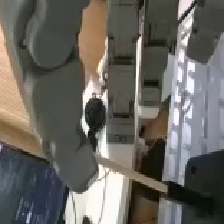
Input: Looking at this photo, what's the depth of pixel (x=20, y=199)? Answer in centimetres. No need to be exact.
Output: Around 78 centimetres.
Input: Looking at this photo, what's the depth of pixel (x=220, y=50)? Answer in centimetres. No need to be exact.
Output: Around 22 centimetres.
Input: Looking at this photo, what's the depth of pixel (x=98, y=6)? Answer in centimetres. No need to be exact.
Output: Around 331 centimetres.
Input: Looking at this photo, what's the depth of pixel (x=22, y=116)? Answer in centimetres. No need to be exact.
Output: Around 232 centimetres.
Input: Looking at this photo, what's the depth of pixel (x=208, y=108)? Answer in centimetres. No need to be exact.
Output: Around 21 centimetres.
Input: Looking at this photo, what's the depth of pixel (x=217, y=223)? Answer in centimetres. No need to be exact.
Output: Around 15 centimetres.
